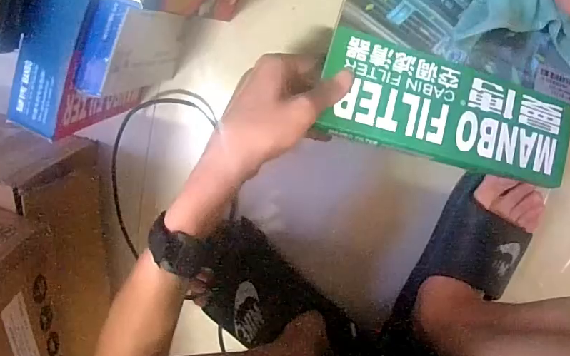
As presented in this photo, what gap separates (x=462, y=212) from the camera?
1.566ft

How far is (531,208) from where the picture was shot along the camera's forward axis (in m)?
0.449

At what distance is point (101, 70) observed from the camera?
0.325m

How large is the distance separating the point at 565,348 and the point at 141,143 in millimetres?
483

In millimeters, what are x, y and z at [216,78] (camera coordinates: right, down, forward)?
(-81, -108, 484)

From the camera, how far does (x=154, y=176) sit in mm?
534

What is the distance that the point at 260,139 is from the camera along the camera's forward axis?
12.42 inches

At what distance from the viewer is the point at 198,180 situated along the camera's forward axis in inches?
12.61

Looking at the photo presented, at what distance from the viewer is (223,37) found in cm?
47.7

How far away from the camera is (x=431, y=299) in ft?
1.493

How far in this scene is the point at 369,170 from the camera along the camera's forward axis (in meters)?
0.506

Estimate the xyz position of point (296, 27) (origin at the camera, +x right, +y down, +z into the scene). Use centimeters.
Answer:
(0.6, -16.1, 45.9)

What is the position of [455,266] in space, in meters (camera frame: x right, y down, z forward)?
(0.194, 0.105, 0.478)
